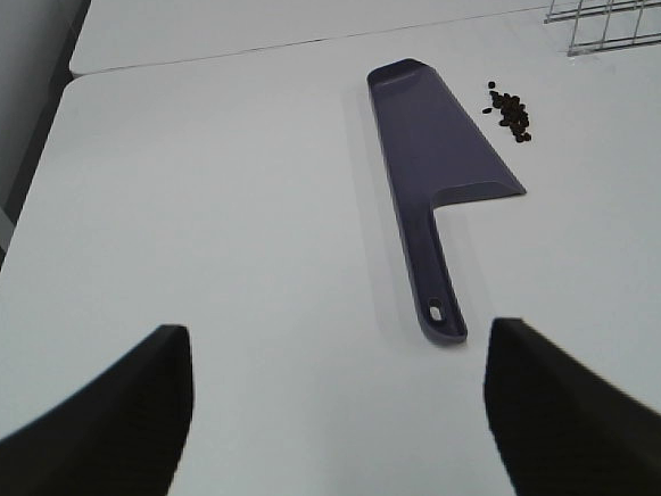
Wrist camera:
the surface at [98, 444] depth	7.8cm.
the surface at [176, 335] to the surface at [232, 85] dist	50.8cm.
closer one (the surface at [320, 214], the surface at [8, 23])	The surface at [320, 214].
